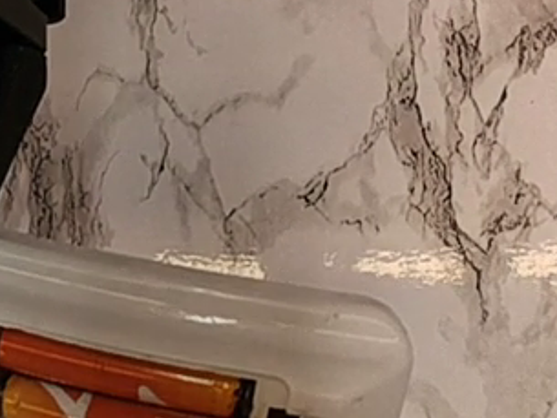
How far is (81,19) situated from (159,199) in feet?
0.345

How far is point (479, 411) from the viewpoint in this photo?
20.7 cm

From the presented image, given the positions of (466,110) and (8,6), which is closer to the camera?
(8,6)

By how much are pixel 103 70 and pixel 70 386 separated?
0.207m

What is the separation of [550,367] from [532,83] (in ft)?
0.334

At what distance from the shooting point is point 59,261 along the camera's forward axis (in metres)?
0.100

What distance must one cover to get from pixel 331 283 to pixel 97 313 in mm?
142

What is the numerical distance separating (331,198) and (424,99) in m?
0.051

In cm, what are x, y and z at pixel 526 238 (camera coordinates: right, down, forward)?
(8.8, 1.2, 20.8)

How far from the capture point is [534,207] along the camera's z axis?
0.208 metres

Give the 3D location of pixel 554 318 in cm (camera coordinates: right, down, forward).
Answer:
(9.7, 4.0, 20.2)

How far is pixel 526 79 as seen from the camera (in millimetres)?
213

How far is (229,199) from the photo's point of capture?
248mm

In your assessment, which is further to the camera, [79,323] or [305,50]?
[305,50]

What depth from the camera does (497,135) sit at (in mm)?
215

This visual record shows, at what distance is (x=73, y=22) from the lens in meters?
0.286

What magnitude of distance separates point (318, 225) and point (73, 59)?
0.147 m

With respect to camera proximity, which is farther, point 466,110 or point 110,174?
point 110,174

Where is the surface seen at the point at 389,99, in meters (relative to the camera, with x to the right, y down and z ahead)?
(0.043, -0.041, 0.230)

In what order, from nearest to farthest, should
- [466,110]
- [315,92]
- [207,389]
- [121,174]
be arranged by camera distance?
[207,389] < [466,110] < [315,92] < [121,174]

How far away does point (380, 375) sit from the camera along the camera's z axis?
10.1 cm

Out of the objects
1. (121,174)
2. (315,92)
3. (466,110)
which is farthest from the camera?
(121,174)

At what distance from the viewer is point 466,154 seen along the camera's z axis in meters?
0.219
